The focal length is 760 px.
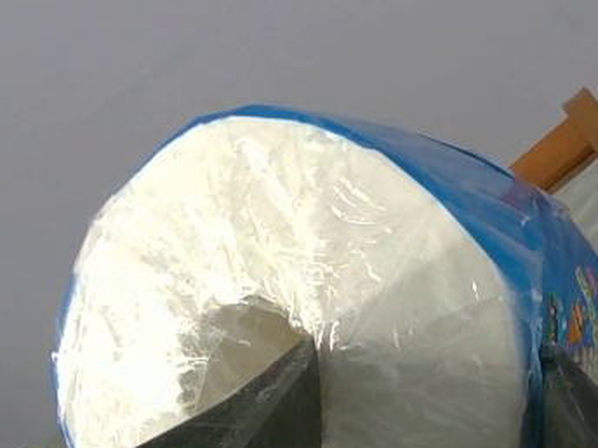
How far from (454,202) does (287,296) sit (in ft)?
0.120

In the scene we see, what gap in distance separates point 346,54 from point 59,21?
0.158m

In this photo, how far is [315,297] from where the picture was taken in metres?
0.141

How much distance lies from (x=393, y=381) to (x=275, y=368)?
0.072 feet

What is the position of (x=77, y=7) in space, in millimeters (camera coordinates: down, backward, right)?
(-112, -431, -112)

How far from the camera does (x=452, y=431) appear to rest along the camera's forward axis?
0.127m

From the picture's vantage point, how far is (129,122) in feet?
1.677

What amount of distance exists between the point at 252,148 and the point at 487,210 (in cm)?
4.6

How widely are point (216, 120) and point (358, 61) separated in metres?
0.343

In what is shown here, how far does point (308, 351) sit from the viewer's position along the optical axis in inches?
5.33

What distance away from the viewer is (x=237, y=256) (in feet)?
0.496

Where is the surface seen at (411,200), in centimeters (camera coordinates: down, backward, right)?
(-0.4, -13.2, 2.0)

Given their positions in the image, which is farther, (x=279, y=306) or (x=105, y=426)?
(x=105, y=426)

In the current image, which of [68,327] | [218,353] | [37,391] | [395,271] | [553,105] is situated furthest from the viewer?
[37,391]

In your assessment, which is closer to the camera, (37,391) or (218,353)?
(218,353)

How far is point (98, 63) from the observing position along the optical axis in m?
0.466

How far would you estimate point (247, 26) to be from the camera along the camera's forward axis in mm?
451

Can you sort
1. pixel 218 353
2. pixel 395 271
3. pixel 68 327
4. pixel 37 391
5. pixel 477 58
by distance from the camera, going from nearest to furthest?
pixel 395 271
pixel 218 353
pixel 68 327
pixel 477 58
pixel 37 391

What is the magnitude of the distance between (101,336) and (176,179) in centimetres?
3.9

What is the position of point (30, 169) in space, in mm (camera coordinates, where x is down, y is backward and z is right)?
(-35, -543, -171)

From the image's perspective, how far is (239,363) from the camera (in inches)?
6.04

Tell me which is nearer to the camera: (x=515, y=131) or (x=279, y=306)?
(x=279, y=306)

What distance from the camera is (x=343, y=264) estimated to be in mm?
138
